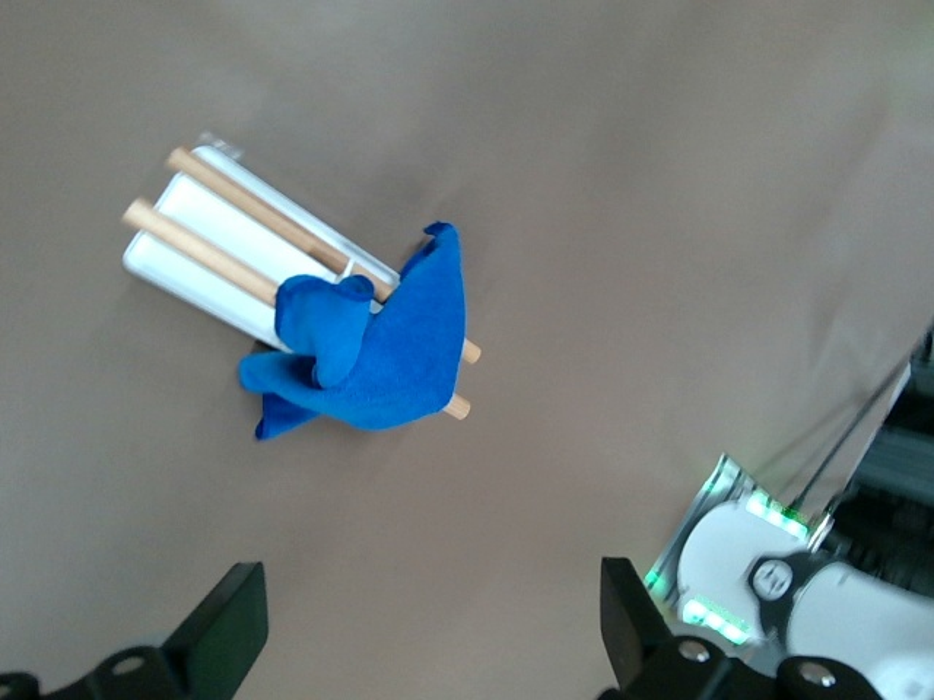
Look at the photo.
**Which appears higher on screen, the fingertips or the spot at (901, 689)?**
The fingertips

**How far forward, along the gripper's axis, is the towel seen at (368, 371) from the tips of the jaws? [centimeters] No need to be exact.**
About 20 cm

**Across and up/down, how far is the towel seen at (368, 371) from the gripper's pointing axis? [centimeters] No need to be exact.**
6 cm to the left, 4 cm up

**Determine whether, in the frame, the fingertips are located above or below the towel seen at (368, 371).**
Below

